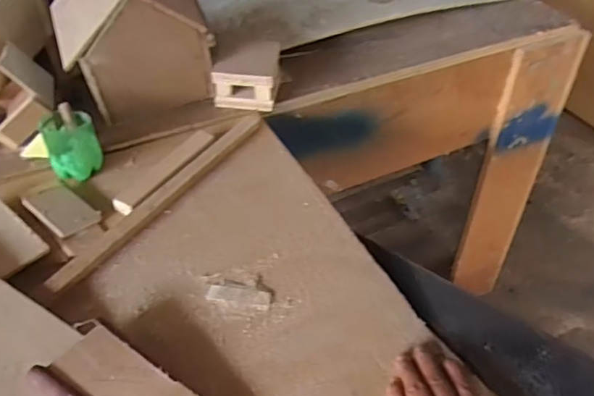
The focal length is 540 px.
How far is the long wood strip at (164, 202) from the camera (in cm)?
63.8
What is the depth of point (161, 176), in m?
0.653
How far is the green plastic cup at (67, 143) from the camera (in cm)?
65.2
